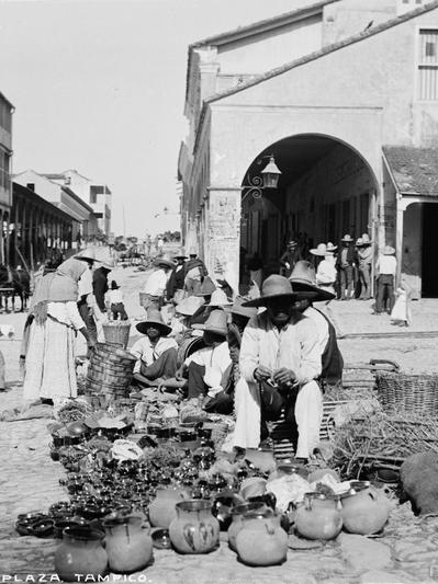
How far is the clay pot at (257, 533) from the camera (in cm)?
460.2
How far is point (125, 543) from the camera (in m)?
4.496
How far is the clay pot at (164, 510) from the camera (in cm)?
516.0
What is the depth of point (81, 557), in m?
4.348
